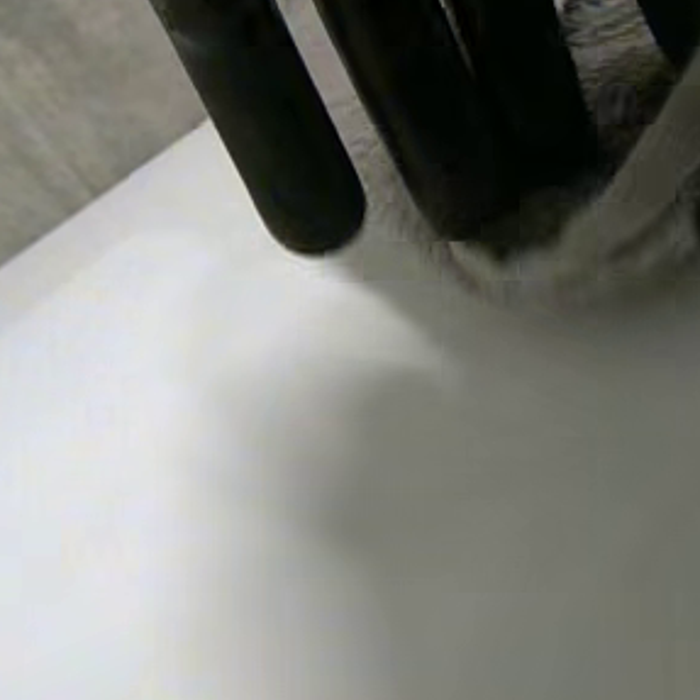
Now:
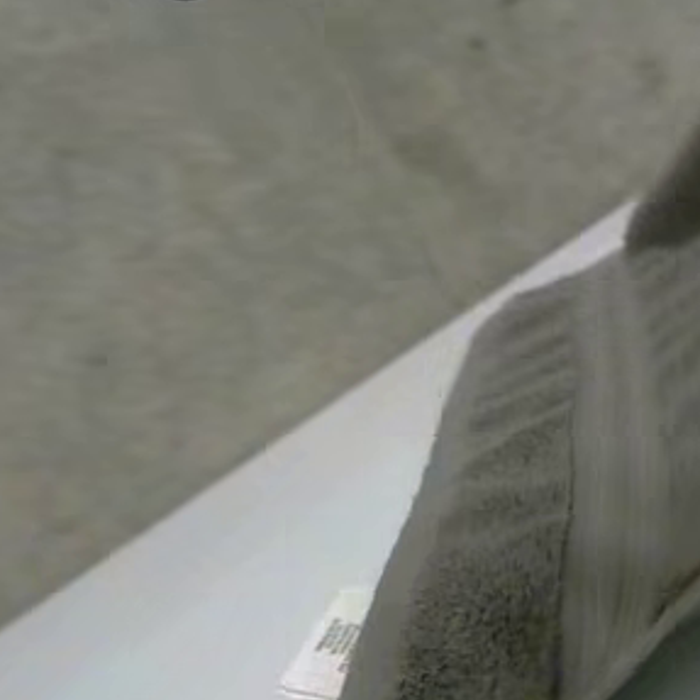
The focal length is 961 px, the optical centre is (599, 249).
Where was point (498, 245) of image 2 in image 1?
[118, 123]
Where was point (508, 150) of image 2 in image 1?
[116, 0]
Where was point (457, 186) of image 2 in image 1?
[47, 49]
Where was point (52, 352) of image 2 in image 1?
out of view
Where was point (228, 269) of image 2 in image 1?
out of view
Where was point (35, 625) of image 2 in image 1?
out of view
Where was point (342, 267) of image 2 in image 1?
out of view
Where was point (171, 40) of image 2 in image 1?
out of view
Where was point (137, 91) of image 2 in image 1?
out of view
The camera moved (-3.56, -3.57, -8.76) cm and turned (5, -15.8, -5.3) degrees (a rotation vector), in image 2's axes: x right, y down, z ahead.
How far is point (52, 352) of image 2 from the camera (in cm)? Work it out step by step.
Match in image 1: out of view, so can't triangulate
Depth ≈ 54.3 cm
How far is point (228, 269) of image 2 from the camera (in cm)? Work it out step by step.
Match in image 1: out of view, so can't triangulate
Depth ≈ 58.6 cm
